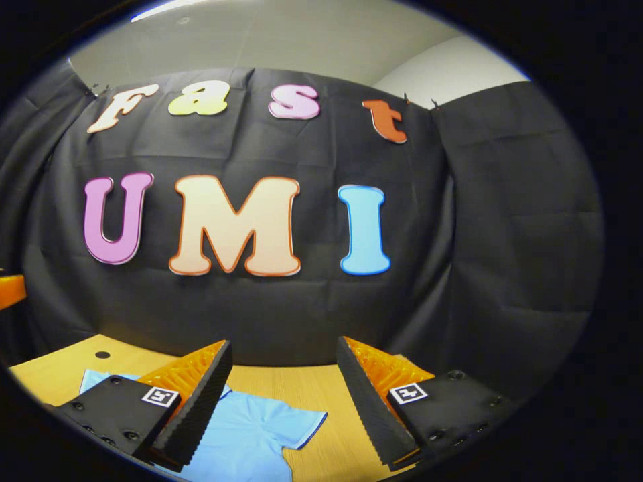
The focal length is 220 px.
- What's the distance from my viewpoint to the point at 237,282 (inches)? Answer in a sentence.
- The point at 237,282 has a depth from the camera of 20 inches.
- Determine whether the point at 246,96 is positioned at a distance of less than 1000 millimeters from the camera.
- yes
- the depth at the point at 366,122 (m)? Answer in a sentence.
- Looking through the camera, the point at 366,122 is about 0.79 meters away.
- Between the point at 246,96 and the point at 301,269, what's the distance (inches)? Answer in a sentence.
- The segment joining the point at 246,96 and the point at 301,269 has a length of 30 inches.
